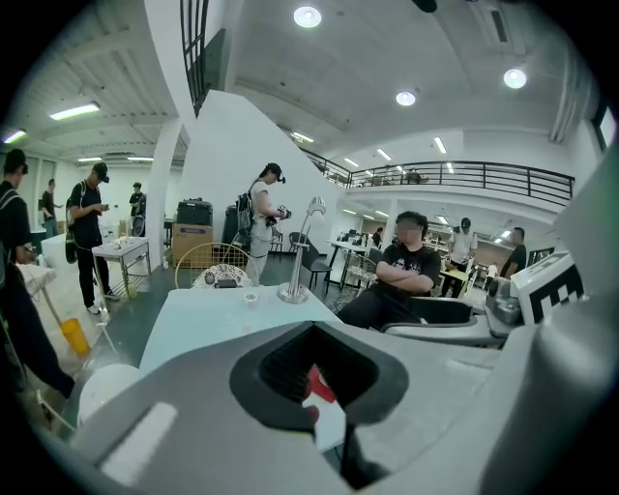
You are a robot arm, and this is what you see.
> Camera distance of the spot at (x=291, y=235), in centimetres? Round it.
I'd say 333 cm.
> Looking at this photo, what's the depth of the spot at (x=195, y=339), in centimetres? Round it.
It's about 29 cm away.
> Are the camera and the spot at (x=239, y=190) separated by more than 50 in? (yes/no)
yes
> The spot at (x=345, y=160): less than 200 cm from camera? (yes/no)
no
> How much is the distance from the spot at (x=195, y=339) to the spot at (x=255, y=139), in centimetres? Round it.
Somewhere around 349 cm.
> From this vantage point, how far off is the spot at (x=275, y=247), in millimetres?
The depth is 3289 mm.
